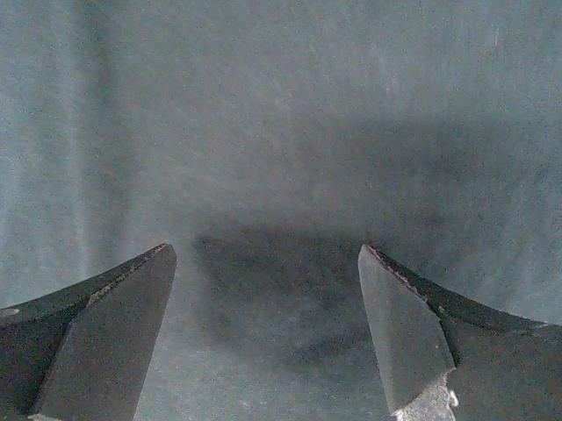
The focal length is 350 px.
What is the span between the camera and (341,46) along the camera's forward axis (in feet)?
0.42

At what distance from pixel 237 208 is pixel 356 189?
0.179 feet

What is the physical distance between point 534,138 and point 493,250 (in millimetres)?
46

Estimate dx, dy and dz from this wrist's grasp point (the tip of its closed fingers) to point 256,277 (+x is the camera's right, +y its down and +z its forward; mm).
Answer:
(-6, 14, 20)

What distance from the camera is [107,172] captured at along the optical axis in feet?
0.54

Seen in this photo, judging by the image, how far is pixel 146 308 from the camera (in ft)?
0.39

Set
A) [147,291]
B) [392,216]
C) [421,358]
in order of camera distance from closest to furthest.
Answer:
[421,358], [147,291], [392,216]

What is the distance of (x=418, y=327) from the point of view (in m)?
0.09

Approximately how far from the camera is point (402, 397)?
0.323ft

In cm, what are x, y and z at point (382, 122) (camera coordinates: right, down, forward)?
(4.0, -3.7, 13.5)

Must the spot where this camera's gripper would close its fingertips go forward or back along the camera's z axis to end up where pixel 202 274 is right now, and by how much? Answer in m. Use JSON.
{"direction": "forward", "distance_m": 0.026}

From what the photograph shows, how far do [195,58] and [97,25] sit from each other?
46 millimetres

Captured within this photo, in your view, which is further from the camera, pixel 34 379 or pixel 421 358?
pixel 421 358

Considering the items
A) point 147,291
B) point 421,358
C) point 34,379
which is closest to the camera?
point 34,379

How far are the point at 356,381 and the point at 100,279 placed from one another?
137mm

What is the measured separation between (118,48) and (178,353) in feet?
0.52

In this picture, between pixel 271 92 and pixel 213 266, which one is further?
pixel 213 266

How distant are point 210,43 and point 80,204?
0.346 feet

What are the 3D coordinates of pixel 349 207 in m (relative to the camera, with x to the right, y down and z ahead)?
(0.030, -0.004, 0.149)

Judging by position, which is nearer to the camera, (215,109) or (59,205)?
(215,109)

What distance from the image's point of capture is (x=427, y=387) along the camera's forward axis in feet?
0.27

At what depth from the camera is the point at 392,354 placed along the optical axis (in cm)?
10.8

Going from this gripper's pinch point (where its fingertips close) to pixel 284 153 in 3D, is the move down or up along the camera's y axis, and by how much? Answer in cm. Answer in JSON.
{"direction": "up", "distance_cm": 4.3}

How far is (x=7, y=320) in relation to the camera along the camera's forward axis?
68 mm

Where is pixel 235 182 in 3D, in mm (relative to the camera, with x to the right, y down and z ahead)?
(-21, -15, 156)

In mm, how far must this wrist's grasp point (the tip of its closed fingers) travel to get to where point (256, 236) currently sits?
15

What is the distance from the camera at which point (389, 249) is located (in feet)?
0.49
